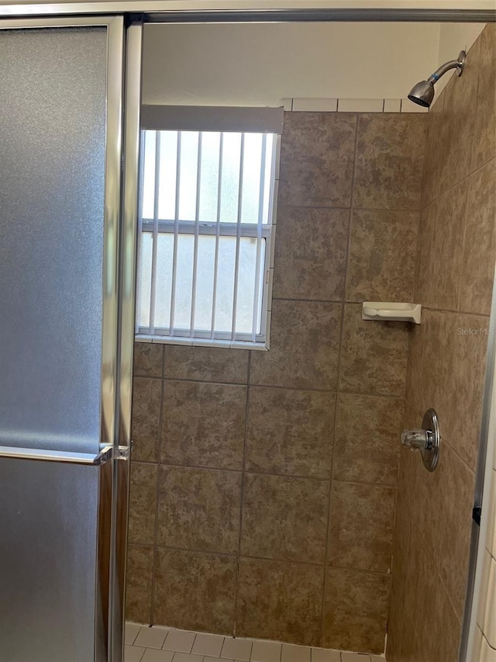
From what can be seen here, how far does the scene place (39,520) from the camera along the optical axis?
1.04 metres

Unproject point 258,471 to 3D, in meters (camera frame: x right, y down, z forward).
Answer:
(0.04, 0.54, 1.90)

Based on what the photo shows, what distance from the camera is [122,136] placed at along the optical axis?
3.13 feet

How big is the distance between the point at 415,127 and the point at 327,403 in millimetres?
1041

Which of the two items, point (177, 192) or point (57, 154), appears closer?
point (57, 154)

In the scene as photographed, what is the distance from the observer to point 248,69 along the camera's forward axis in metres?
1.82

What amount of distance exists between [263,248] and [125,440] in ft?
3.58

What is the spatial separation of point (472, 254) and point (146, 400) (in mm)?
1307

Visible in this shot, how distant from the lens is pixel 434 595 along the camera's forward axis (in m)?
1.28

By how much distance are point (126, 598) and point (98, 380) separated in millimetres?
1437

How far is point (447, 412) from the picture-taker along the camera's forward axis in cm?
125

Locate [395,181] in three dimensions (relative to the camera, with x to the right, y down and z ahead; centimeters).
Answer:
(53, -54, 176)

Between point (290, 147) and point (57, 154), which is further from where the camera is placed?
point (290, 147)

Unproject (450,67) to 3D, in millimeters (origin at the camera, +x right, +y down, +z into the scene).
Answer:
(524, -680, 1271)

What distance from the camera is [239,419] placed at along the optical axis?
190 centimetres

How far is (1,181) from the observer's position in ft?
3.30

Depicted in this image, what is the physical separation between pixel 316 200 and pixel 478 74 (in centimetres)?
72

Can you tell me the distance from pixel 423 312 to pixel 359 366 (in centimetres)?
34

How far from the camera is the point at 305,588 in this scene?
1.91 metres

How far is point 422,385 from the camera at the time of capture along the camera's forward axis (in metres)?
1.55
